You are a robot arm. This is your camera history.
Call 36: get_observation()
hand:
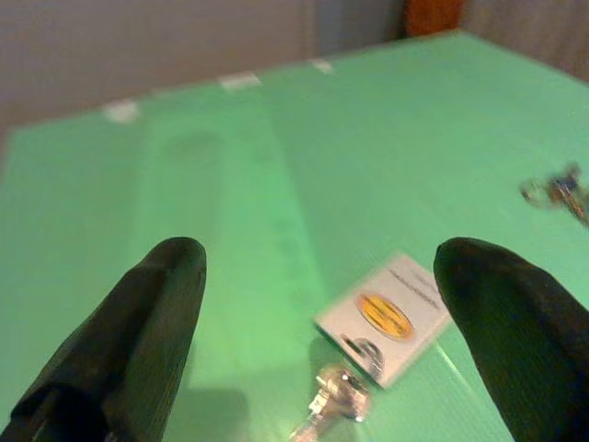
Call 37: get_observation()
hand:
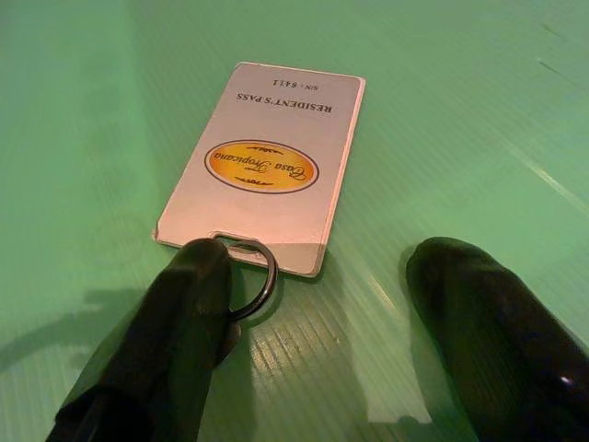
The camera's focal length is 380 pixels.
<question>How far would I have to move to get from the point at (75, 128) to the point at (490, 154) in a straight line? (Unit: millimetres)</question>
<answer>Close to 156 mm.</answer>
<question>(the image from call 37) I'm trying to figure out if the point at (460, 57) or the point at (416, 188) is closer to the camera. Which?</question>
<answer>the point at (416, 188)</answer>
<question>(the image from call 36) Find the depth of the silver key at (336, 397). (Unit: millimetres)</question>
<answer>The camera is 194 mm from the silver key at (336, 397).</answer>
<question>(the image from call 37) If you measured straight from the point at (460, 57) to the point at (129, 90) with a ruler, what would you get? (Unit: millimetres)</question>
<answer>roughly 136 mm</answer>
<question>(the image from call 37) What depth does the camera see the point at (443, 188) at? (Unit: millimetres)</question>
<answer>The camera is 119 mm from the point at (443, 188).</answer>
